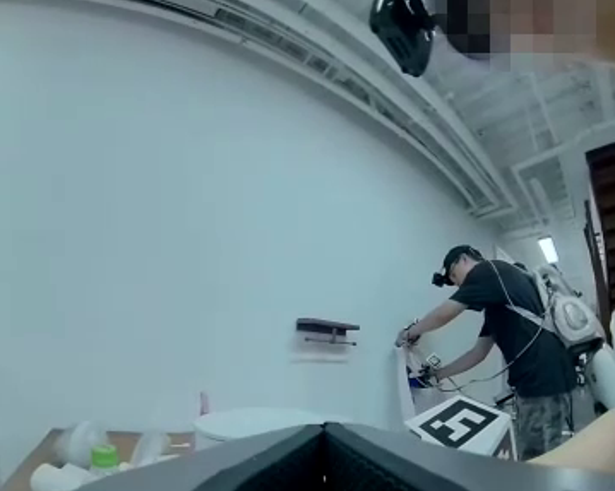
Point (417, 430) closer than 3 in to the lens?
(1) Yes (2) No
2
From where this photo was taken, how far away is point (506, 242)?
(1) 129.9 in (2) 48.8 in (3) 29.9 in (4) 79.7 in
1
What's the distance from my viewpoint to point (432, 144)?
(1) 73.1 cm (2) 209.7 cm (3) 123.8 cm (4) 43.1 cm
2
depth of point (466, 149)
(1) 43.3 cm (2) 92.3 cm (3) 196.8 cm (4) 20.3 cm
3
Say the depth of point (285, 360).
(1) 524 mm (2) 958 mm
2
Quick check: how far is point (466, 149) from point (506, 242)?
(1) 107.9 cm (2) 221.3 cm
2
